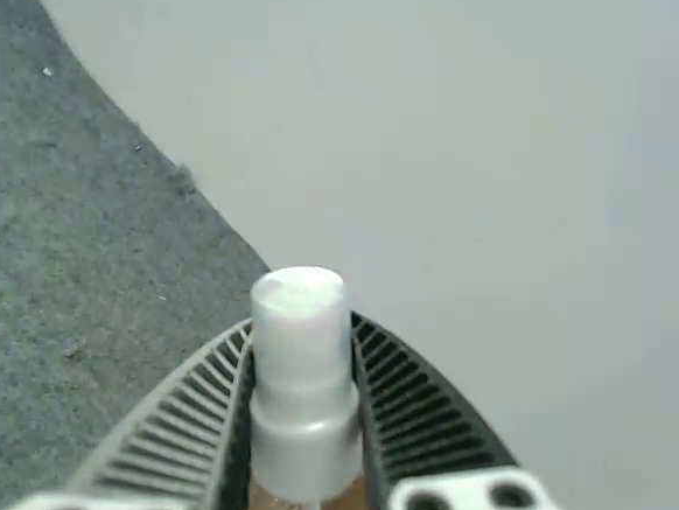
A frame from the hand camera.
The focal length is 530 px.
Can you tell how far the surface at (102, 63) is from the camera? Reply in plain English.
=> The camera is 57.5 centimeters from the surface at (102, 63).
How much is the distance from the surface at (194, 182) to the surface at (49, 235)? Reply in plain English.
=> Straight line: 19.1 centimeters.
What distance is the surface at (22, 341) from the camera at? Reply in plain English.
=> I'd estimate 35.1 centimeters.
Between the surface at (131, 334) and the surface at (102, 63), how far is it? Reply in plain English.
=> Just about 32.5 centimeters.
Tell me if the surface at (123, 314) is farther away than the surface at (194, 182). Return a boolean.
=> False
